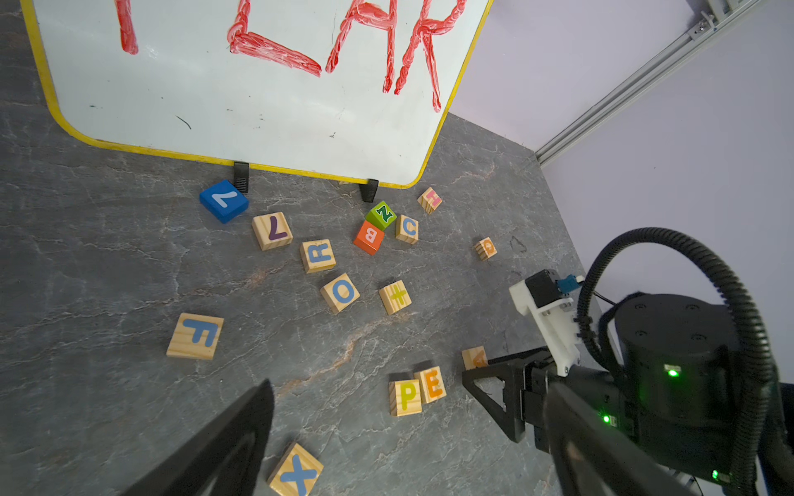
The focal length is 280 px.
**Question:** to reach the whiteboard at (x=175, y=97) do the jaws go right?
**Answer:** No.

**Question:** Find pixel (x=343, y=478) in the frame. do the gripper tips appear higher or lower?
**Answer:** Higher.

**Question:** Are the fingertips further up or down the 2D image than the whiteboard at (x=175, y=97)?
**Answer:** Down.

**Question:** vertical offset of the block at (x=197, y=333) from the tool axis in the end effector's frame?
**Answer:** 2.8 in down.

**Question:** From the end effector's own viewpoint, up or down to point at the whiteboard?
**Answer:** Up.

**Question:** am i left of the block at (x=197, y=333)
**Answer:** No.

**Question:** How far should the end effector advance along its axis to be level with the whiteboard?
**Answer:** 8.0 in.

